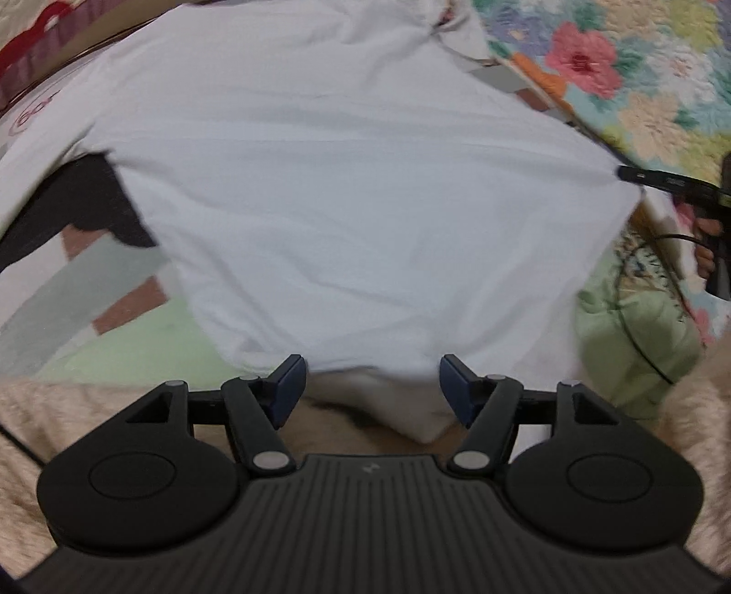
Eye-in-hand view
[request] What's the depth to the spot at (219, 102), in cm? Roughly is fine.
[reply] About 31 cm.
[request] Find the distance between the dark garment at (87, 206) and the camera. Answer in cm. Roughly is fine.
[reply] 25 cm from the camera.
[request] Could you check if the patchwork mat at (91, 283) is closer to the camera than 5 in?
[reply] No
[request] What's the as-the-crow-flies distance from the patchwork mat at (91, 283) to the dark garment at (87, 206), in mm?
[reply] Roughly 90 mm in a straight line.
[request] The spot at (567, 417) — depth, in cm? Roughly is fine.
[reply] That's 7 cm.
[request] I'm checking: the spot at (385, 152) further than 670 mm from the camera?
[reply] No
